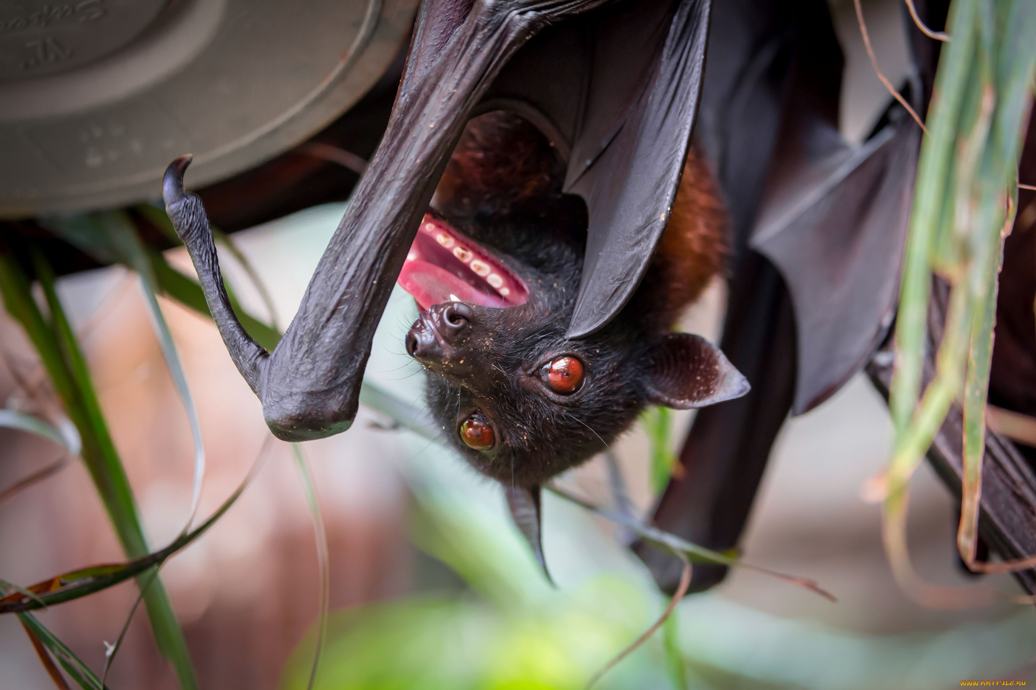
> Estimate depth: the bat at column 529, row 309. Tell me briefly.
Maybe 0.227 meters.
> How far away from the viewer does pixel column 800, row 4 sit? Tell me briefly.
About 0.311 meters from the camera.
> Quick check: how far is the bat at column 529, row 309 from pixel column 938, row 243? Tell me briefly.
It comes to 0.100 meters.
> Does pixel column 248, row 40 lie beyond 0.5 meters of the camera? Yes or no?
No
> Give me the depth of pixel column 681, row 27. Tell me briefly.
I'd say 0.206 meters.
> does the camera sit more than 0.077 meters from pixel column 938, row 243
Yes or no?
Yes
